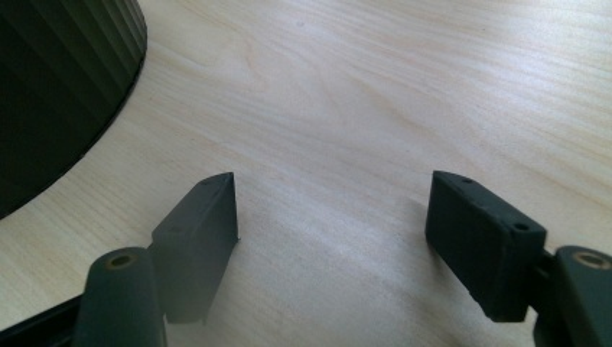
Prompt: Estimate how far from the lens pixel (123, 48) is.
Response: 136 millimetres

Prompt: I'm trying to figure out if pixel (488, 256) or pixel (334, 307) is closer to the camera. Which?
Response: pixel (488, 256)

Prompt: Distance of pixel (547, 62) from the lens?
Response: 145 millimetres

Prompt: What distance separates pixel (123, 48) from pixel (488, 256)?
Response: 156 millimetres

Prompt: how far pixel (547, 62) from pixel (576, 172)
Response: 59 millimetres

Prompt: what is distance between pixel (334, 307) and pixel (182, 136)
Response: 90 millimetres

